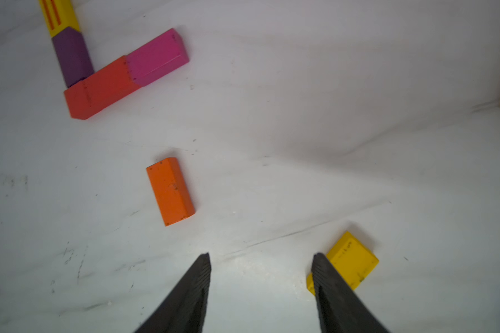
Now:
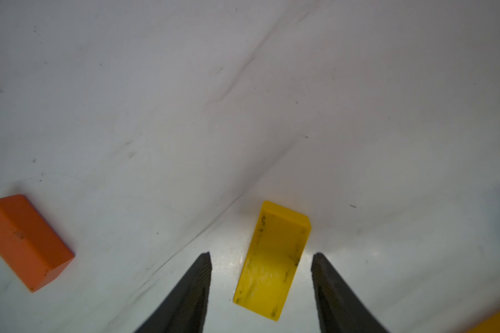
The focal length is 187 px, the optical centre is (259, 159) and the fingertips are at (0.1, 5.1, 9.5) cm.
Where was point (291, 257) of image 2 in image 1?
[359, 275]
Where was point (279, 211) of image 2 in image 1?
[357, 242]
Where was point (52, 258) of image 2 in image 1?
[188, 210]
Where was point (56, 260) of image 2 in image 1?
[189, 212]
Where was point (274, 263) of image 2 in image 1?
[345, 274]
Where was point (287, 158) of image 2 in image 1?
[372, 210]
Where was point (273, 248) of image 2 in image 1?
[349, 264]
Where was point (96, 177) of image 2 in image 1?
[233, 168]
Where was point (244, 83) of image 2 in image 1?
[360, 153]
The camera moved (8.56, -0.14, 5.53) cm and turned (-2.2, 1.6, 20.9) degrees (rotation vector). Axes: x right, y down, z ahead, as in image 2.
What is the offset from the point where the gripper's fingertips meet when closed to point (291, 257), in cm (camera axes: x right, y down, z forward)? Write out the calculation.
Match in image 1: (359, 275)
Lens distortion: small
With the camera's turn undone = (359, 275) rotated by (2.2, -1.6, -20.9) degrees = (383, 223)
Disparity in x = 383 - 291 = 92 px
Pixels from centre = 383 - 259 = 124 px
Depth = (focal length * move right - pixels from centre * move ahead) / disparity = (187 * 8.56 - 124 * 5.53) / 92 = (1600.72 - 685.72) / 92 = 915 / 92 = 9.9 cm
Right of the camera: about 1.7 cm
Down from the camera: about 4.9 cm
Offset = (right, down, depth) - fingertips = (1.7, 4.9, 9.9) - (0.1, 5.1, 9.5) = (1.6, -0.2, 0.4) cm
Between the fingers? yes
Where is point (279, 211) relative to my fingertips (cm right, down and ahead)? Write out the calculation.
Match in image 1: (357, 242)
Lens distortion: small
With the camera's turn undone = (357, 242) rotated by (2.2, -1.6, -20.9) degrees = (370, 194)
Disparity in x = 370 - 279 = 91 px
Pixels from centre = 370 - 259 = 111 px
Depth = (focal length * move right - pixels from centre * move ahead) / disparity = (187 * 8.56 - 111 * 5.53) / 91 = (1600.72 - 613.83) / 91 = 986.89 / 91 = 10.8 cm
Right of the camera: about 1.1 cm
Down from the camera: about 2.8 cm
Offset = (right, down, depth) - fingertips = (1.1, 2.8, 10.8) - (0.1, 5.1, 9.5) = (1.0, -2.3, 1.3) cm
Between the fingers? no
